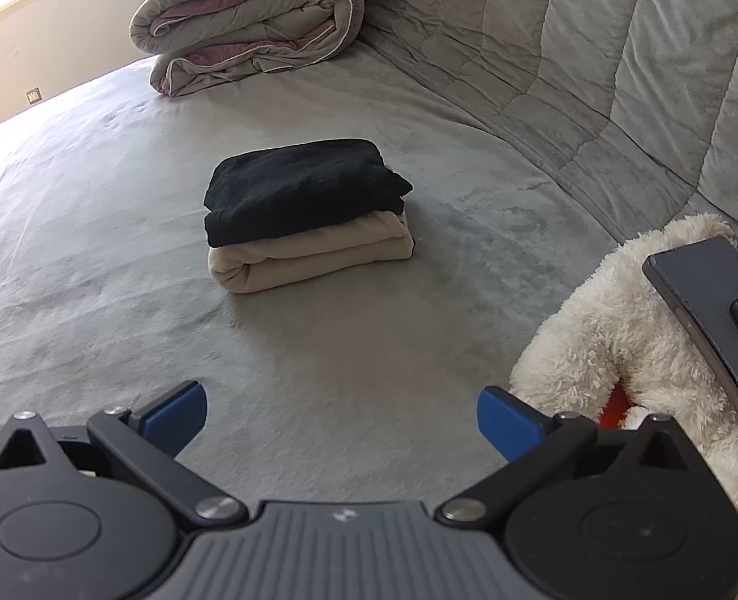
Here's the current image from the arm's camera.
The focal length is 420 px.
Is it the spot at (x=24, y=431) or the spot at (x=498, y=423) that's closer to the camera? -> The spot at (x=24, y=431), it seems.
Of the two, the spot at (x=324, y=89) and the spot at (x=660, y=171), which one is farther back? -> The spot at (x=324, y=89) is the more distant one.
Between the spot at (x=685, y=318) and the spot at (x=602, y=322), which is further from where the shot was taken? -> The more distant is the spot at (x=602, y=322).
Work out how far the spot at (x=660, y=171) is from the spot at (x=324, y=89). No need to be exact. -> About 0.56 meters apart.
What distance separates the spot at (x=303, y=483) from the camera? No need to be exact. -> The depth is 0.26 meters.
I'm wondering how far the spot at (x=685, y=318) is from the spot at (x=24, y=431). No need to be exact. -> Just about 0.32 meters.
